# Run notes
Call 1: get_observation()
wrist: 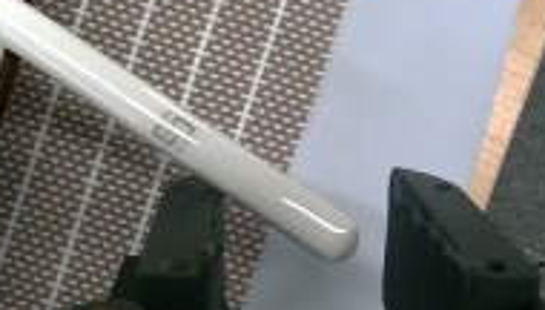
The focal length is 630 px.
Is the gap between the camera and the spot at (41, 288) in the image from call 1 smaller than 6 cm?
Nope.
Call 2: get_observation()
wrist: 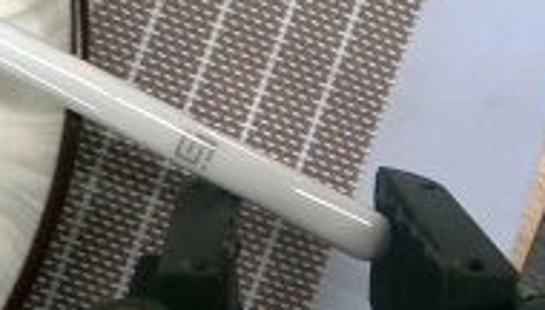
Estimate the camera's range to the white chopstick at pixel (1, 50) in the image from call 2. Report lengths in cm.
8.2 cm.
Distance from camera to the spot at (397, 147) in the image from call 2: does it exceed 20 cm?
Nope.
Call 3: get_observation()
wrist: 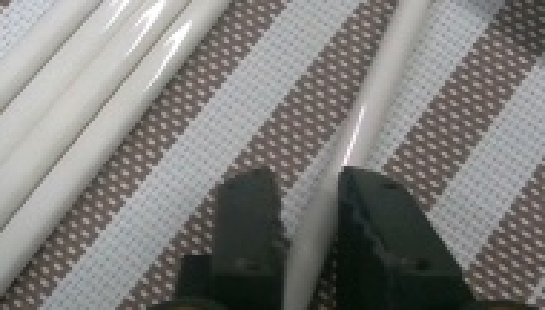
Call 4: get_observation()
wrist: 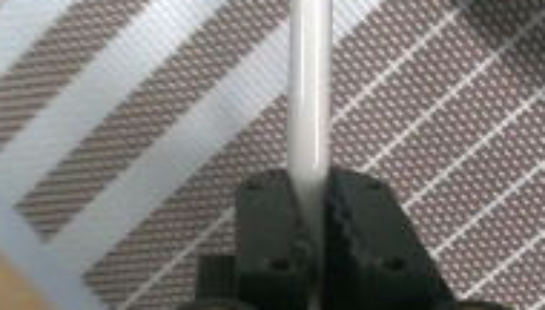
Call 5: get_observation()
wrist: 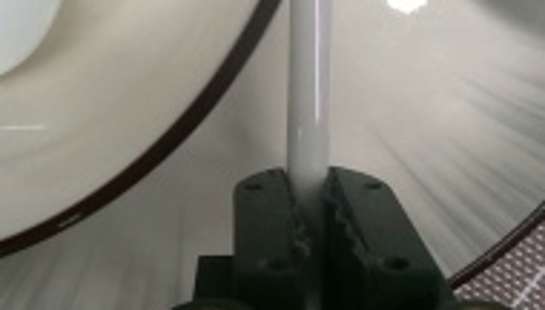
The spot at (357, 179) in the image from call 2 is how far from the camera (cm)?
13.1 cm.
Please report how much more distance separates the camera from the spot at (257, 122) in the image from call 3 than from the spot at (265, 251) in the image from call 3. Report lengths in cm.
4.3 cm.
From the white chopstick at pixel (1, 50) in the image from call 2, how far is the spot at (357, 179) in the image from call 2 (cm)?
7.5 cm.
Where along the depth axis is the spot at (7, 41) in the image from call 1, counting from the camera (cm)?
9.1 cm.
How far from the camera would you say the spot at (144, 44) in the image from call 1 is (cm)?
12.9 cm.
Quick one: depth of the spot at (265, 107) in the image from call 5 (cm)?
13.4 cm.
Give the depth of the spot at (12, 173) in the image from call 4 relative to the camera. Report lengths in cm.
14.2 cm.
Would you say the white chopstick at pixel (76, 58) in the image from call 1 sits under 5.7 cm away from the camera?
Nope.
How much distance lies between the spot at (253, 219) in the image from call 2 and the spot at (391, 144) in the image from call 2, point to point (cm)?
3.3 cm.
